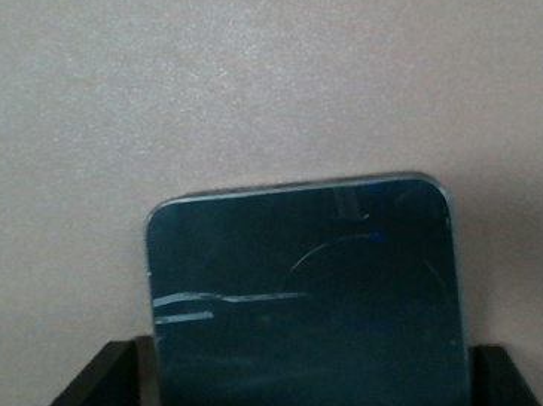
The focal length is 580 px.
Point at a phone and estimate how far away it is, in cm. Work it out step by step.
Location: (310, 332)
Opposite edges: (160, 365), (463, 335)
Span in pixels = √((463 − 160)² + (365 − 335)²) = 304 px
Physical span ≈ 7.3 cm
Distance = focal length × physical span ÷ span in pixels = 580 × 7.3 ÷ 304 = 13.9 cm
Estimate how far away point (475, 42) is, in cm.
14.7
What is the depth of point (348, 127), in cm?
14.9
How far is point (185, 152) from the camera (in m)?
0.152
